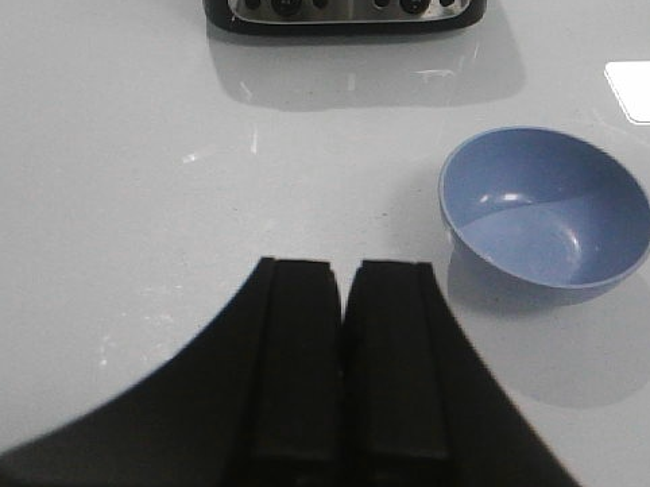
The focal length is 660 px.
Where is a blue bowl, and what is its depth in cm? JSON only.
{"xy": [544, 207], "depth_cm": 47.9}
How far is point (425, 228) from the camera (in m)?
0.475
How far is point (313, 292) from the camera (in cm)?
10.4
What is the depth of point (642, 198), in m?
0.429
